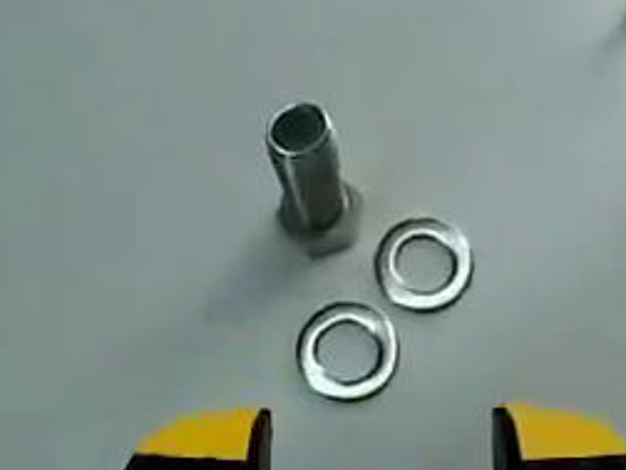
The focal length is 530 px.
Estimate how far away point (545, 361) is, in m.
0.176
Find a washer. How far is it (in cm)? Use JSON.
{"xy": [438, 232], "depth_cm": 19.9}
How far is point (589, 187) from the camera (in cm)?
20.7
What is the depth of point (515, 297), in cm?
18.7
